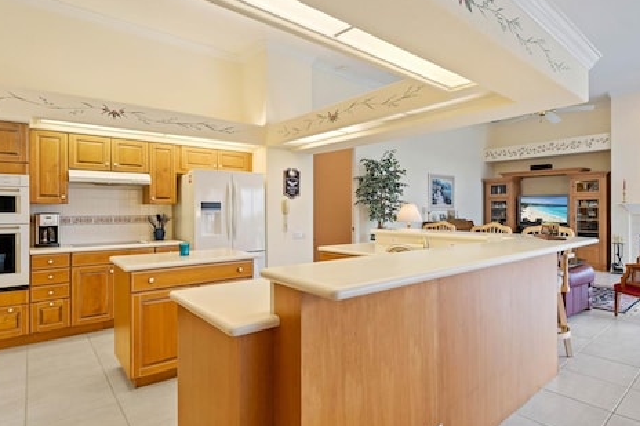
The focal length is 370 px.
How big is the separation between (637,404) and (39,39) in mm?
6224

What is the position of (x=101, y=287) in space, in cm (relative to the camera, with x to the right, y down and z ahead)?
(-224, 78, 412)

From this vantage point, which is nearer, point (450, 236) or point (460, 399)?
point (460, 399)

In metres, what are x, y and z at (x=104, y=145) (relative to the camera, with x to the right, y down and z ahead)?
(-2.32, -0.73, 4.33)

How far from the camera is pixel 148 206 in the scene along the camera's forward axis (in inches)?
192

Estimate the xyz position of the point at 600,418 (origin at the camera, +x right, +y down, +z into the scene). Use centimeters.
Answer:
(170, 125, 207)

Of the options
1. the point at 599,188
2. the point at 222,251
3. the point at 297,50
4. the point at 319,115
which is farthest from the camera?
the point at 599,188

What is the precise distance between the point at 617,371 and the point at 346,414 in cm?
260

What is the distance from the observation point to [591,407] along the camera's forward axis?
2.19 meters

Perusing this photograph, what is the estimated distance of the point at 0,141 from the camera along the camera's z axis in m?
3.70

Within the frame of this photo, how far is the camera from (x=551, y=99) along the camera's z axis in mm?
2530

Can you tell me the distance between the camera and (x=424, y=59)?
1987mm

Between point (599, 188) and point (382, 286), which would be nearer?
point (382, 286)

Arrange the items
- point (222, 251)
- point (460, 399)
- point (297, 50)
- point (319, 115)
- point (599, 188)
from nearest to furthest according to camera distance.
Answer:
1. point (460, 399)
2. point (222, 251)
3. point (319, 115)
4. point (297, 50)
5. point (599, 188)

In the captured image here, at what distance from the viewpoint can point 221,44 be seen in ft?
17.0

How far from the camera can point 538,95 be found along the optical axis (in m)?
2.44

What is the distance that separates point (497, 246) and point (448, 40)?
137cm

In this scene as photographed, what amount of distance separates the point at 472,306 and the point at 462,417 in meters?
0.57

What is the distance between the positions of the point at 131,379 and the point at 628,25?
6370 millimetres

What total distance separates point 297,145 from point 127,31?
238 centimetres

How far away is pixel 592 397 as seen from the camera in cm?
230

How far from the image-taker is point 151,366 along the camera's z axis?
2772mm

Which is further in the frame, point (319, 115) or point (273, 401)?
point (319, 115)
